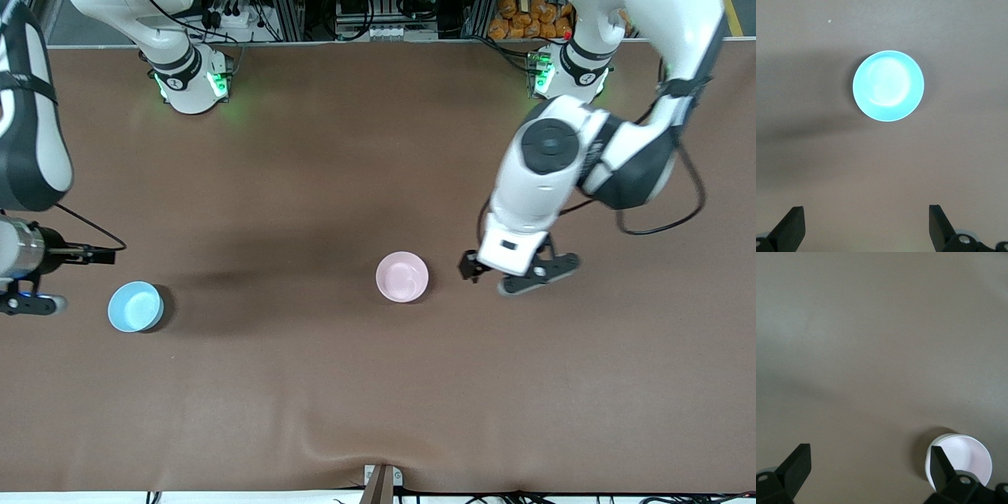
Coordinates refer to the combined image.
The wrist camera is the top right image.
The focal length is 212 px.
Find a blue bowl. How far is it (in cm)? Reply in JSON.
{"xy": [888, 86], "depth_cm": 38.4}
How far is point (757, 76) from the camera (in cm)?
36.6
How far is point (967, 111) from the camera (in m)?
0.423
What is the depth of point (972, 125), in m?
0.437
